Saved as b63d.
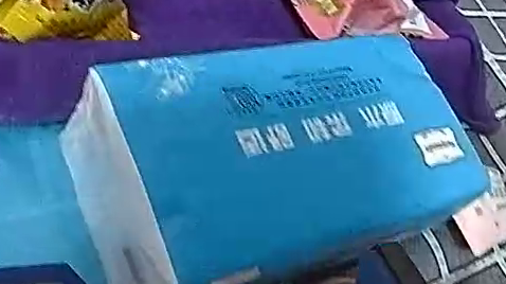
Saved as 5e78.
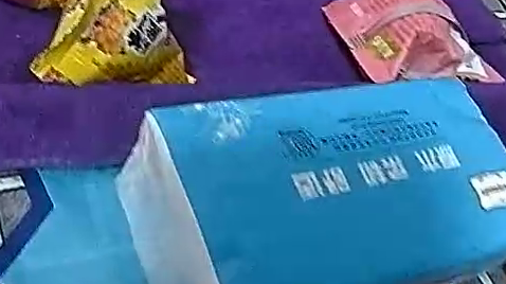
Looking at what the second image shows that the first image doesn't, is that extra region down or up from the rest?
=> up
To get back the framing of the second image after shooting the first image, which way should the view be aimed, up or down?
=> up
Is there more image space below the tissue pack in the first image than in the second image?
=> yes
